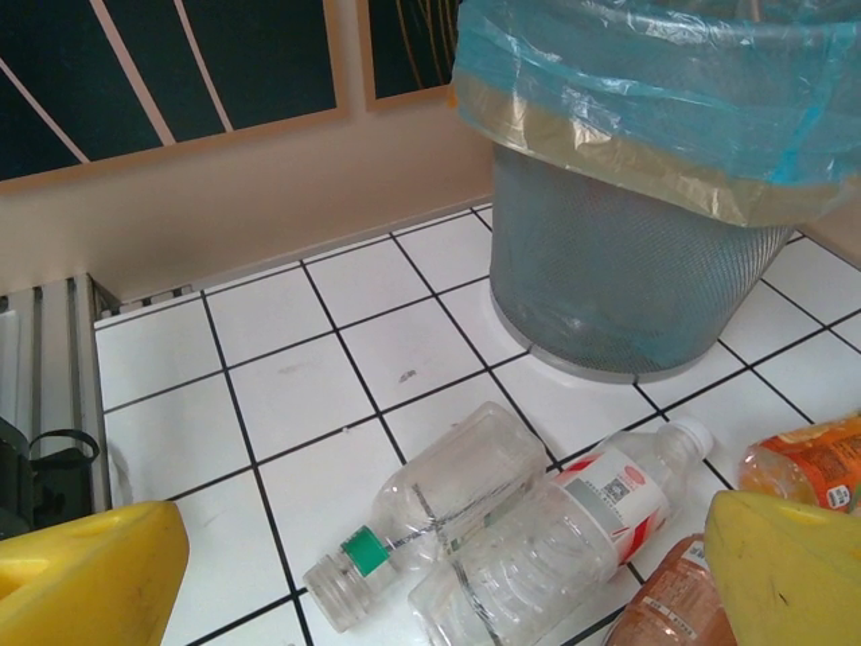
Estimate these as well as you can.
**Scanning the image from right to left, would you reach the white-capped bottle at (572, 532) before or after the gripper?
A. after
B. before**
B. before

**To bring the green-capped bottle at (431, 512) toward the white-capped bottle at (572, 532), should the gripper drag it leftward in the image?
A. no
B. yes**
A. no

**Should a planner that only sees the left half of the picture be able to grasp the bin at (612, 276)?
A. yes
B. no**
B. no

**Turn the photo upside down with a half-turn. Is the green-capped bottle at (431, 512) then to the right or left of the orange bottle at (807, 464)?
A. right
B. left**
A. right

